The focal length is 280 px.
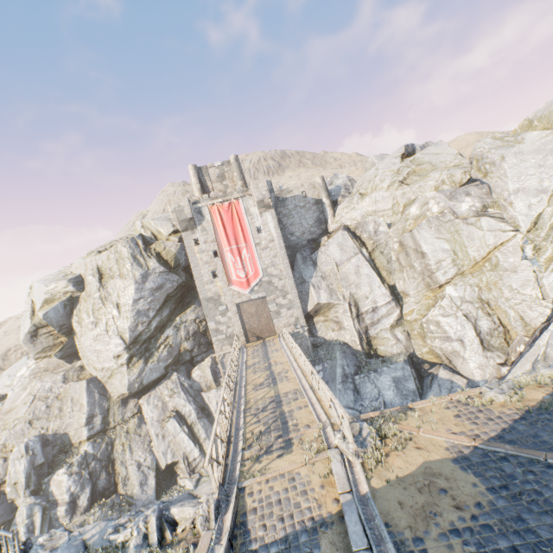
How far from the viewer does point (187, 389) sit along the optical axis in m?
25.3

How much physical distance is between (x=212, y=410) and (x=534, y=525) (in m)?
23.0

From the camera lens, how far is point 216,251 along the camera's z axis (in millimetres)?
27562

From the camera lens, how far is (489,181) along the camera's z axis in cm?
2066

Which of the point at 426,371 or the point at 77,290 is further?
the point at 77,290

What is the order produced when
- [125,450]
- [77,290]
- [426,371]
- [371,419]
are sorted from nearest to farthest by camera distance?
[371,419] < [426,371] < [125,450] < [77,290]

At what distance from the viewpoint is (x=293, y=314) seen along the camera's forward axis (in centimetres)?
2686

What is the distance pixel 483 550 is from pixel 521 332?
16151mm

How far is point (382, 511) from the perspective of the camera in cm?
647

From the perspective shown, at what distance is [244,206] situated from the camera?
26469 mm

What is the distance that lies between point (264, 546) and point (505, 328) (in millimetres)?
18668

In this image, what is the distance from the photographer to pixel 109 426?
23922 millimetres

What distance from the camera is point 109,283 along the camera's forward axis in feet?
87.3

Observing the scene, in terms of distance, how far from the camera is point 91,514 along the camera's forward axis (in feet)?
63.1

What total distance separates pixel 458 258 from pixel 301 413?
54.8 feet

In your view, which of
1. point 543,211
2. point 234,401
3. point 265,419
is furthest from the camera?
point 543,211

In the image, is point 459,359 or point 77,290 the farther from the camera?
point 77,290

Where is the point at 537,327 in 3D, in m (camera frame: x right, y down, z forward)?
(15.25, 3.01, 16.19)

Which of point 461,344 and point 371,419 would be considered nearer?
point 371,419

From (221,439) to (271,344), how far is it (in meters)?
13.8

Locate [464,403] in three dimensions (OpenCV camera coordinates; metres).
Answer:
(6.39, 4.34, 9.41)

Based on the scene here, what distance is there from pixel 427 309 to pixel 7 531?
79.3ft

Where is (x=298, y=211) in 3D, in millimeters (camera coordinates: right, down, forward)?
(2393, -7085, 30031)
